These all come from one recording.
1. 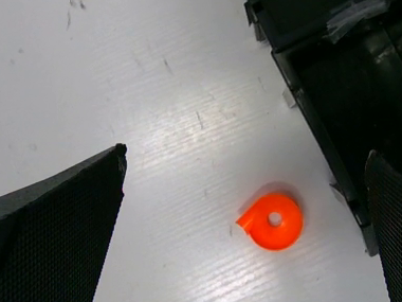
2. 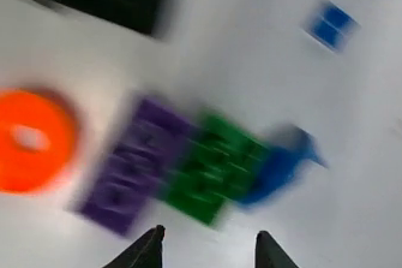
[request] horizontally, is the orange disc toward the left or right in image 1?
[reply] Right.
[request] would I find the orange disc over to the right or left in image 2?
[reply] Left.
